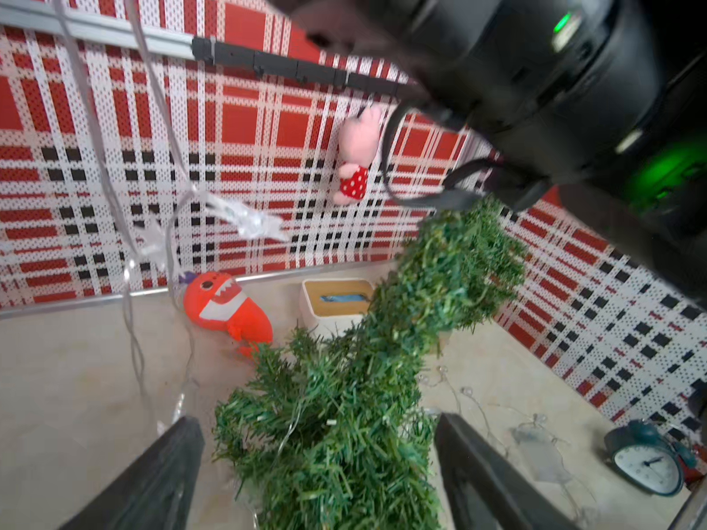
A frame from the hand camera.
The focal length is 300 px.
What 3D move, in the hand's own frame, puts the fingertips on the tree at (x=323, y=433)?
0.2 inches to the right, then 4.5 inches down, then 3.1 inches forward
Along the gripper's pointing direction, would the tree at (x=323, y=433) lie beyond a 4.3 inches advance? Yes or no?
No
